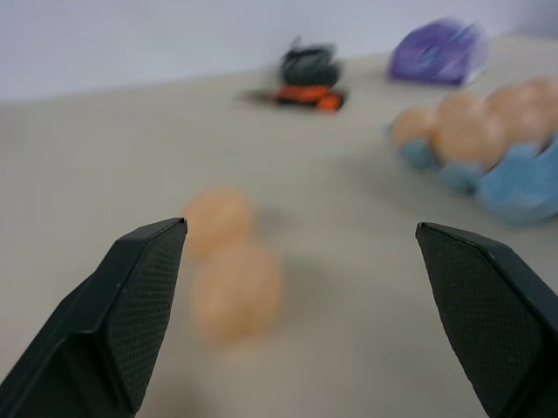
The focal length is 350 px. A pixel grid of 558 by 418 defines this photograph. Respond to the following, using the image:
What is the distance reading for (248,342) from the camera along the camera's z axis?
0.468 feet

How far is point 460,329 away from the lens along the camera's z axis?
7.7cm

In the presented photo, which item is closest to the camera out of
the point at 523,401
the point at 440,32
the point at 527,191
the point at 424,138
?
the point at 523,401

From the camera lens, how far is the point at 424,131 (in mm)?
274

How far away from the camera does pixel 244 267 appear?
0.16m

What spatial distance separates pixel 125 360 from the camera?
2.49 inches

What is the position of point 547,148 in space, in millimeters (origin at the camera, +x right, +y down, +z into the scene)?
(179, -41, 226)

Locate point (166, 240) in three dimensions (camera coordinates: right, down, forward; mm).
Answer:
(-28, 8, 85)

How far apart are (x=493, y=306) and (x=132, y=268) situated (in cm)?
7.2

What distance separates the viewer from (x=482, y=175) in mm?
233

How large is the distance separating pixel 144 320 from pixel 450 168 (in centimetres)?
24.7

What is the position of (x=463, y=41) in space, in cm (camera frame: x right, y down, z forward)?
(27.6, -25.3, 50.7)

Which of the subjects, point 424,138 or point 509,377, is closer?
point 509,377

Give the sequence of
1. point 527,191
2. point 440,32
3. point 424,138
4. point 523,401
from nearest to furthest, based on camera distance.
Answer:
point 523,401 → point 527,191 → point 424,138 → point 440,32

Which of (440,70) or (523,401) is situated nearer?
(523,401)

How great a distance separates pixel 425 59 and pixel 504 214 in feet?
1.37

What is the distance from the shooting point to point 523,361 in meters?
0.06

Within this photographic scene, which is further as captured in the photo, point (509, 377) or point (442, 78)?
point (442, 78)

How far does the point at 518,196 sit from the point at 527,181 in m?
0.01

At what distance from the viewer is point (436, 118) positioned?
0.895ft

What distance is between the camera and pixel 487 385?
68mm

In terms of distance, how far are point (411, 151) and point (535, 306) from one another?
23.9cm
